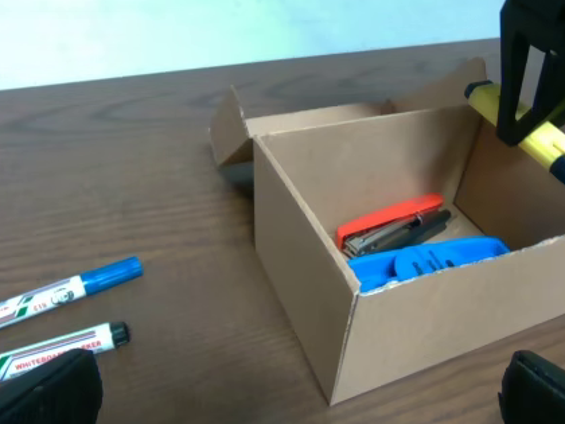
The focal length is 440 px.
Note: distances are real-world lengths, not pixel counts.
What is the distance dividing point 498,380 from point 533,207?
4.96 inches

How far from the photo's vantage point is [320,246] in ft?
0.660

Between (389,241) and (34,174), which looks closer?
(389,241)

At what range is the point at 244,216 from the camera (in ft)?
1.203

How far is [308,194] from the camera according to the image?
319mm

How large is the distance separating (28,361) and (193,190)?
190 millimetres

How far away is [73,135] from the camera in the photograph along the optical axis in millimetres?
456

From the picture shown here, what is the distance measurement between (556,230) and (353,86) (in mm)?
352

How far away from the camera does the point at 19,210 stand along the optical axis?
1.190 feet

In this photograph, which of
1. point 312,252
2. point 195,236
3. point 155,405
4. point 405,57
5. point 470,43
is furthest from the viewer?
point 470,43

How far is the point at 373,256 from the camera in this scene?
0.292 meters

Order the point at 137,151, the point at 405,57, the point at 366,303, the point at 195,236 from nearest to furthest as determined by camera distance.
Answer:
the point at 366,303
the point at 195,236
the point at 137,151
the point at 405,57

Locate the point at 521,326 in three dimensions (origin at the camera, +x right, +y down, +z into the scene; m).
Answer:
(0.156, 0.075, 0.276)

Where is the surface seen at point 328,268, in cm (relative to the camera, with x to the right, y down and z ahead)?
(2.1, 2.6, 19.8)

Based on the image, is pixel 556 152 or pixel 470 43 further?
pixel 470 43

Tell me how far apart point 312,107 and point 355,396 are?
364 mm

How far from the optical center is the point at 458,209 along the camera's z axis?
0.384 m

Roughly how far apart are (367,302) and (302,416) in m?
0.096

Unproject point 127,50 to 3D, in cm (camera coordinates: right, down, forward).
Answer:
(-19.5, -20.3, 55.8)

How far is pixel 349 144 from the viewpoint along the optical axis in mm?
305

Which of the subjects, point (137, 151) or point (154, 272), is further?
point (137, 151)

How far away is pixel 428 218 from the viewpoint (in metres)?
0.348

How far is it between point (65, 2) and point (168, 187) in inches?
11.14
